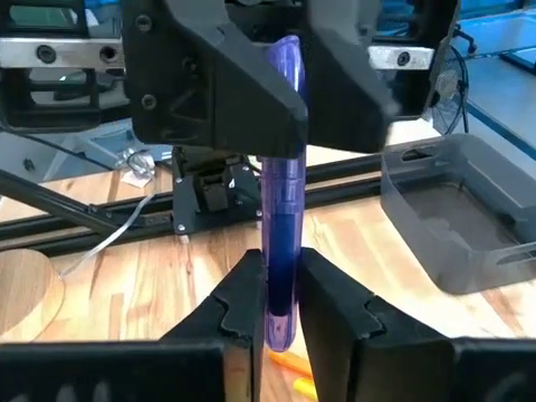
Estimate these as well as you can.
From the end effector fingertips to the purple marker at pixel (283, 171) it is 3.2 cm.
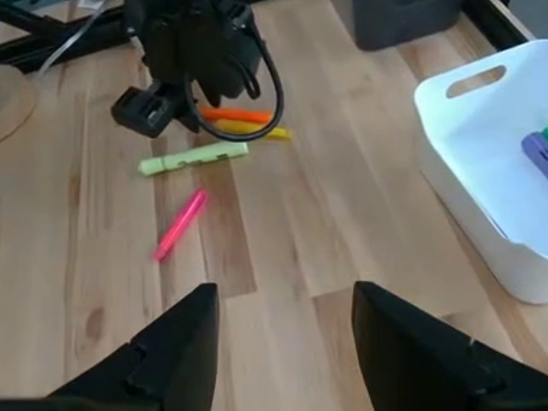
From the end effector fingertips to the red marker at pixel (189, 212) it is 35.8 cm.
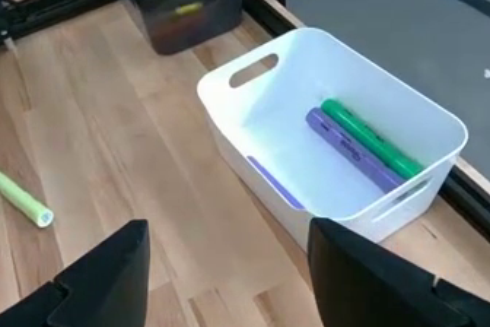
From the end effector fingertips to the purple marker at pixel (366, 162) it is 33.9 cm.
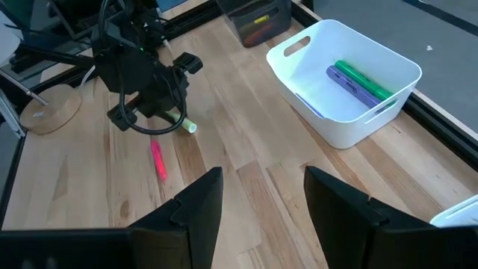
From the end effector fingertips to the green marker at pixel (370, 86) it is 34.6 cm.
